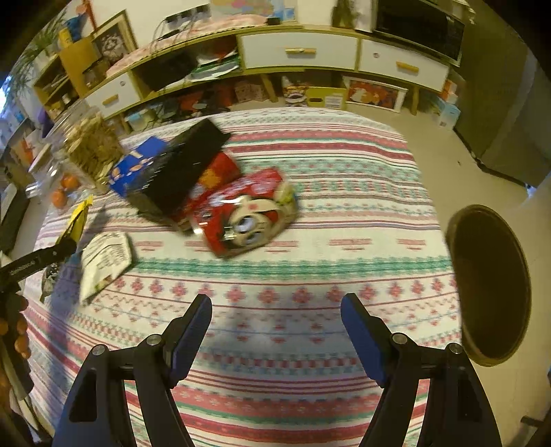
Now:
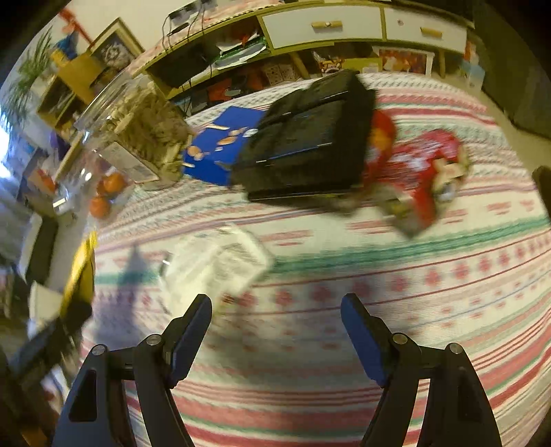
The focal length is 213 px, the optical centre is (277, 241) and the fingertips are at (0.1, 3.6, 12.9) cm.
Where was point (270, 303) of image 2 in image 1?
[130, 287]
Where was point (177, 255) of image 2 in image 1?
[89, 246]
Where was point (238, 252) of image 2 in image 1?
[118, 250]
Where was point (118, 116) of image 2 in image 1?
[72, 139]
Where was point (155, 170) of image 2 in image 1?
[93, 181]
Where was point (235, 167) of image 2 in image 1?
[128, 191]
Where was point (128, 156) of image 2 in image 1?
[76, 169]
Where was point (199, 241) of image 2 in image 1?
[102, 239]
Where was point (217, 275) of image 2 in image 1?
[103, 262]
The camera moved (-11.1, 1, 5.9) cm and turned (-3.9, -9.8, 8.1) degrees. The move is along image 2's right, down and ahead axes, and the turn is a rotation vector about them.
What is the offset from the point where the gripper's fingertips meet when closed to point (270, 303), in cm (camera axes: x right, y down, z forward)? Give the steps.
Match in image 1: (130, 287)
Lens distortion: too large to triangulate
Depth by eye ≈ 15.0 cm
Right of the camera = (x - centre x) · depth / focal length = (270 - 277) · 15.0 / 213 = -0.5 cm
Down from the camera = (y - centre y) · depth / focal length = (303 - 241) · 15.0 / 213 = 4.4 cm
Offset = (right, down, depth) - fingertips = (-0.5, 4.4, 15.0) - (0.1, 3.6, 12.9) = (-0.6, 0.8, 2.1) cm
Between the fingers? no
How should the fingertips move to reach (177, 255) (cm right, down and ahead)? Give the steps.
Match in image 1: (89, 246)
Lens distortion: too large to triangulate
Depth by eye ≈ 16.3 cm
Right of the camera ≈ -8.2 cm
Down from the camera ≈ 1.1 cm
Offset = (right, down, depth) - fingertips = (-8.2, 1.1, 16.3) - (0.1, 3.6, 12.9) = (-8.3, -2.5, 3.4) cm
Between the fingers? no
